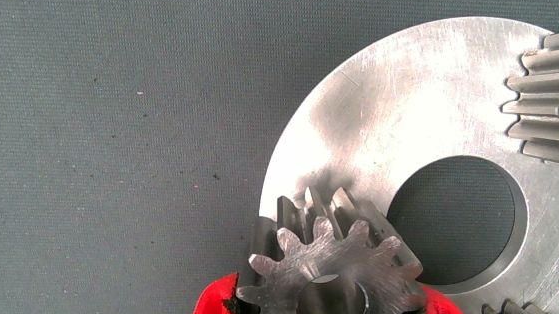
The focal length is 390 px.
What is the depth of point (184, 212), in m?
0.137
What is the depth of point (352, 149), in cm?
12.3
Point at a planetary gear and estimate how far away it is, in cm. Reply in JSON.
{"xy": [333, 299], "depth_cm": 9.3}
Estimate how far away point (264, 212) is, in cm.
12.9
